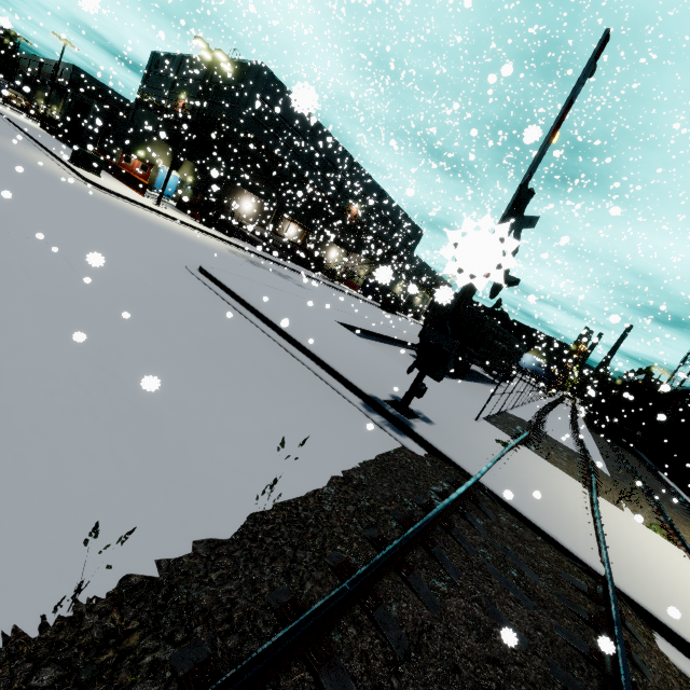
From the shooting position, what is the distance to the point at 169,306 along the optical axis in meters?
7.37

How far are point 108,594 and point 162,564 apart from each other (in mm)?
361

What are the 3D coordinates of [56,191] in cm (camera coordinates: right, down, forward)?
(-1063, -566, 1272)

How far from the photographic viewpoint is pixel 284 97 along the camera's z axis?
3441 centimetres

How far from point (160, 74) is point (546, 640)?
2332 inches

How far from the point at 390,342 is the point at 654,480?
15.8 metres

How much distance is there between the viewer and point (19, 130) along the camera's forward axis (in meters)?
26.6

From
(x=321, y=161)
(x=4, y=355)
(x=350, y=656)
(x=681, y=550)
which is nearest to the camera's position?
(x=350, y=656)

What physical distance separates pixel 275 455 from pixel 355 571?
172cm

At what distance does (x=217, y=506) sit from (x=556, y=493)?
767cm

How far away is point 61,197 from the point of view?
39.9 feet

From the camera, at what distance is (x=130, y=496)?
2.82 meters

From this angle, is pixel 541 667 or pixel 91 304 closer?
pixel 541 667

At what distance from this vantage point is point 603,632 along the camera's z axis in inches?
154

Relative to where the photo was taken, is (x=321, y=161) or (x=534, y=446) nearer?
(x=534, y=446)

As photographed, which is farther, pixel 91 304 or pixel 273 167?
pixel 273 167

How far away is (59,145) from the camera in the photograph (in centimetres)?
3059

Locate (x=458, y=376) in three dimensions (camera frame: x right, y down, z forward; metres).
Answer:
(6.84, 1.91, 20.75)

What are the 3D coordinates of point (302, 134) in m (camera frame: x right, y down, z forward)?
(-4.66, -23.06, 37.75)

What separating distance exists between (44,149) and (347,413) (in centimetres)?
2946

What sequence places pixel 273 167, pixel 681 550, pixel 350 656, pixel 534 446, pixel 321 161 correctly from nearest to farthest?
pixel 350 656 < pixel 681 550 < pixel 534 446 < pixel 273 167 < pixel 321 161

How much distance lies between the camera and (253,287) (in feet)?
42.1

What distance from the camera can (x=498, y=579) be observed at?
402 cm
